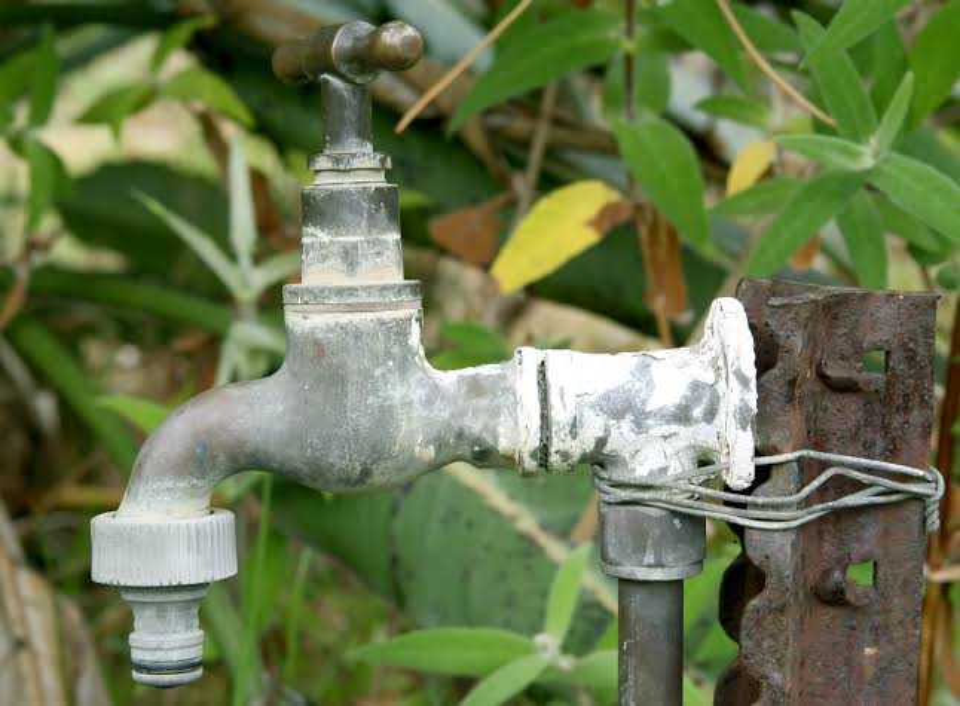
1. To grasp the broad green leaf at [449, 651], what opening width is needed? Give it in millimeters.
13 millimeters.
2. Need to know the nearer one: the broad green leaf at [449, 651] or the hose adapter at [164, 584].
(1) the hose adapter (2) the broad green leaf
(1) the hose adapter
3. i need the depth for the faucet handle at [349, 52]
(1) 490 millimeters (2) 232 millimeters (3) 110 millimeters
(1) 490 millimeters
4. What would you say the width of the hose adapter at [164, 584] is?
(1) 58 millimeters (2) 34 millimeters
(2) 34 millimeters
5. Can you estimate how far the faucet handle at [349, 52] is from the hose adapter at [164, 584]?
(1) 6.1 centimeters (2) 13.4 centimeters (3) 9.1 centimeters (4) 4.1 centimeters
(2) 13.4 centimeters
